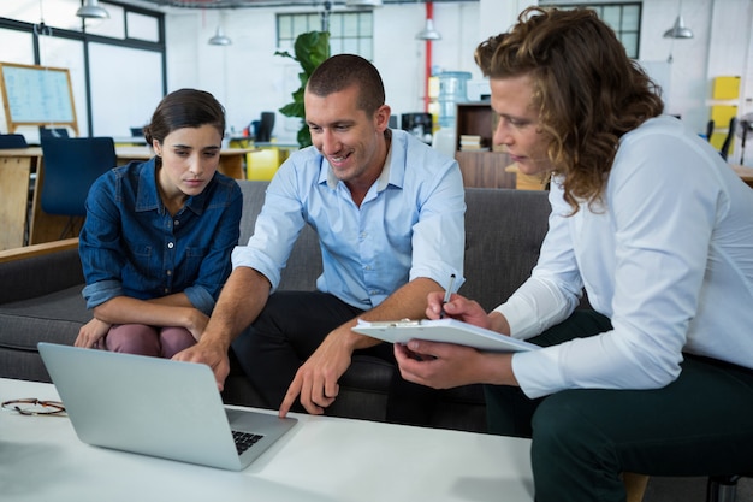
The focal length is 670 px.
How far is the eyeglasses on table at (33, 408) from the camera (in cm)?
129.0
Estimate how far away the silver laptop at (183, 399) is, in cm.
102.6
